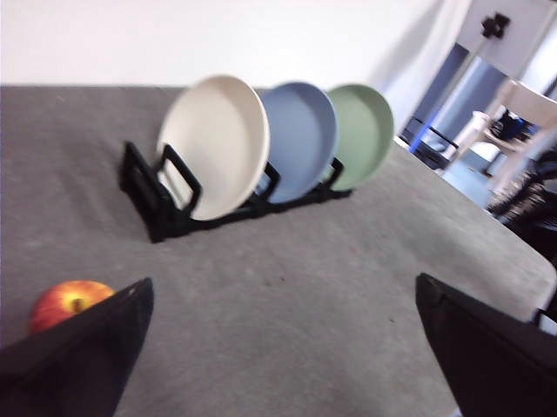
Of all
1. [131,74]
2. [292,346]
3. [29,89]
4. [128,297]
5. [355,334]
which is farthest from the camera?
[131,74]

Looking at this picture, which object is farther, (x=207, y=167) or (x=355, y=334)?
(x=207, y=167)

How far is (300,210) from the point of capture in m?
0.674

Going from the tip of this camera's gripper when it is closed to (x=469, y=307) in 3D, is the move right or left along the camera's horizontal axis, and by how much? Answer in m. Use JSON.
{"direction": "right", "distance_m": 0.042}

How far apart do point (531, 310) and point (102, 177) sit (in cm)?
73.1

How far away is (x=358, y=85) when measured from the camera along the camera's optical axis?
2.350 ft

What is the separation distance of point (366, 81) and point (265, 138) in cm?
86.6

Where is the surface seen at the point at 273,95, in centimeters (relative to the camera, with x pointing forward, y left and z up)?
(64.7, 1.8, 18.7)

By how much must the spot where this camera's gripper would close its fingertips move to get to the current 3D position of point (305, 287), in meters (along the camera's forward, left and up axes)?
(0.410, -0.029, -0.081)

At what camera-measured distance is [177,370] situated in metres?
0.057

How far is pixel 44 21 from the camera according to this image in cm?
61.7

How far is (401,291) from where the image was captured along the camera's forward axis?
1.991ft

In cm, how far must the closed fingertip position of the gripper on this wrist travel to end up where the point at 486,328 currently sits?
6.5

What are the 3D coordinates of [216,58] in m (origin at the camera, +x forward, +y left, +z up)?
(0.858, 0.149, 0.326)

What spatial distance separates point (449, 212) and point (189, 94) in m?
0.593

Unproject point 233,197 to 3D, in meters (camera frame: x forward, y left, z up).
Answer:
(0.513, 0.067, 0.015)

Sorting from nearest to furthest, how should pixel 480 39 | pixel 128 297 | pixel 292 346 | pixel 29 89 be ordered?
pixel 128 297 < pixel 292 346 < pixel 29 89 < pixel 480 39

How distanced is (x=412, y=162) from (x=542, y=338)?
96.5 cm

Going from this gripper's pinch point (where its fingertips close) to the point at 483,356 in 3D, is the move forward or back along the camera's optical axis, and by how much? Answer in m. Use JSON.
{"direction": "back", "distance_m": 0.049}

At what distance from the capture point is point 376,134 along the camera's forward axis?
0.706m

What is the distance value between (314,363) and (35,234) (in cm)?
46.7

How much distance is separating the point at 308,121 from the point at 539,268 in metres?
0.578

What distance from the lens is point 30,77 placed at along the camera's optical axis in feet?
2.171

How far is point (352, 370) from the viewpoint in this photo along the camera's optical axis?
0.198 feet

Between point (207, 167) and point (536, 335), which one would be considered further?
point (207, 167)

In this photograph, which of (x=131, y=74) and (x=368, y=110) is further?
(x=131, y=74)

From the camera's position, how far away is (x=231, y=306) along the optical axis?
475 mm
